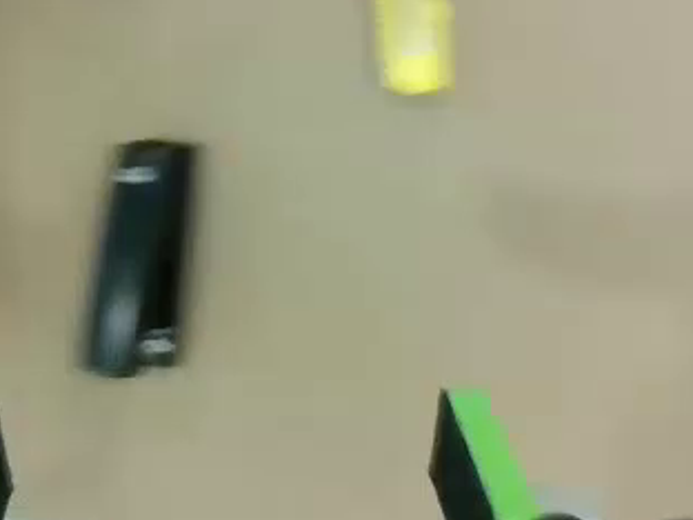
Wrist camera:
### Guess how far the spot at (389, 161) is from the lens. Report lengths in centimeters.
I'd estimate 37.3 centimeters.

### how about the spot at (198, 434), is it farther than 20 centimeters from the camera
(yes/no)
Yes

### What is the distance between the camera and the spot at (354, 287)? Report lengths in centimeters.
Around 38.8 centimeters.

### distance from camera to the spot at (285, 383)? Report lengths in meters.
Close to 0.407 meters.

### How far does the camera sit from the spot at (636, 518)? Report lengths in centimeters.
Somewhere near 37.2 centimeters.

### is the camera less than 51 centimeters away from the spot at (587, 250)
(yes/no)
Yes

